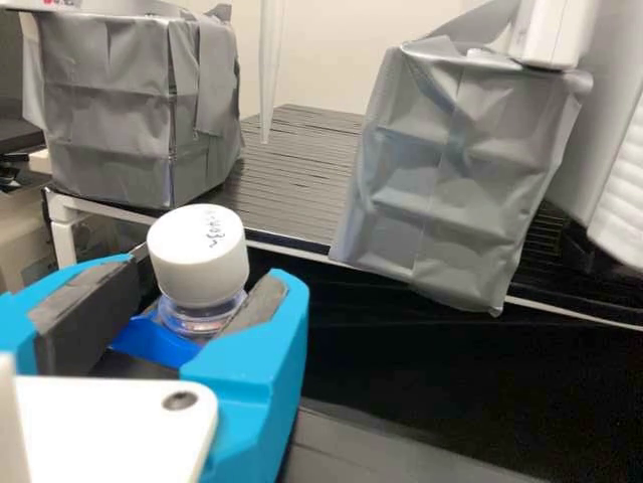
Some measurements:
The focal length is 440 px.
Taking depth into account, what's the distance between point (305, 221) and point (479, 382)?
1) 0.215 meters
2) 0.137 meters
3) 0.527 meters
4) 0.336 meters
-> 1
Estimate how far from the lens point (479, 382) is.
1) 0.380 meters
2) 0.227 meters
-> 1
Does point (334, 297) or point (305, 221) sit farther from the camera?
1) point (305, 221)
2) point (334, 297)
-> 2
How much distance separates the camera from point (32, 60)?
1) 0.147 meters
2) 0.507 meters
3) 0.274 meters
-> 3
Give the depth of point (349, 57) relative to the camera.
1) 0.718 meters
2) 0.507 meters
-> 1
